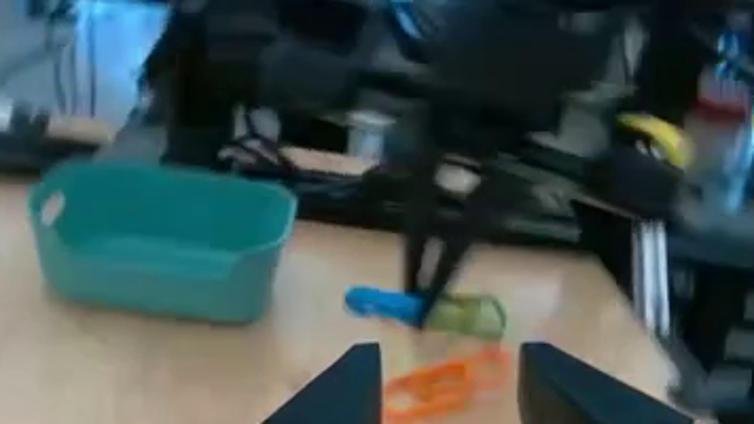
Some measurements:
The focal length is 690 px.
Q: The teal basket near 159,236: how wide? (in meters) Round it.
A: 0.14 meters
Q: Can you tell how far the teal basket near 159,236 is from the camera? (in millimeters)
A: 482 millimeters
